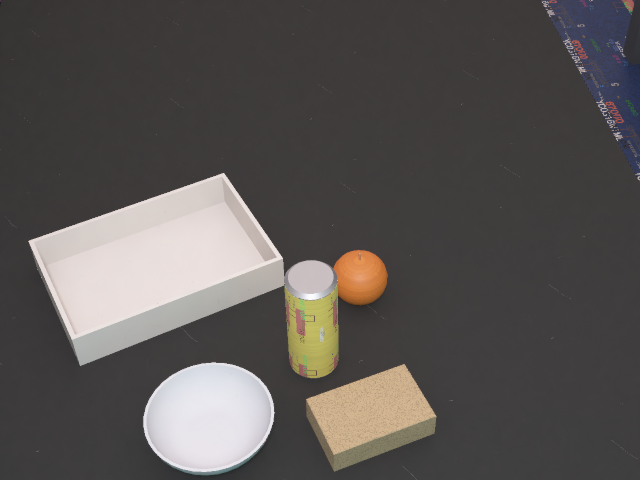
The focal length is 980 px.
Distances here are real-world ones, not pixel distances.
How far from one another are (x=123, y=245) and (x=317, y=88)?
391mm

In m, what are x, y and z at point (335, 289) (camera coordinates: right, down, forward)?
(0.015, 0.049, 0.966)

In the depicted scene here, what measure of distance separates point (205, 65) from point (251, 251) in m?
0.397

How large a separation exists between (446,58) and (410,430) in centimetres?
67.1

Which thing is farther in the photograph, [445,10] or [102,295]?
[445,10]

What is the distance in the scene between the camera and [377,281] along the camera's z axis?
1.085 m

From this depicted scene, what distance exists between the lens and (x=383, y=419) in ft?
3.189

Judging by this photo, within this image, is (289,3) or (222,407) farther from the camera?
(289,3)

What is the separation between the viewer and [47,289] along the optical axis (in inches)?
44.39

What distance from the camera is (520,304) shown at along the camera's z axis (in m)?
1.115

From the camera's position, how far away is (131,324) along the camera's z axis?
106.2 centimetres

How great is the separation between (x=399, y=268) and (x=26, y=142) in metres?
0.549

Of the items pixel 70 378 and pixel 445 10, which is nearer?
pixel 70 378

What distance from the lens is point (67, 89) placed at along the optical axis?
1.419 m

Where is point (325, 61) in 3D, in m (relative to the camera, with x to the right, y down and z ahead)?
(0.008, -0.264, 1.456)

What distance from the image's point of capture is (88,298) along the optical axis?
1130 mm

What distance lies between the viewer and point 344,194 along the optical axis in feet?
4.103
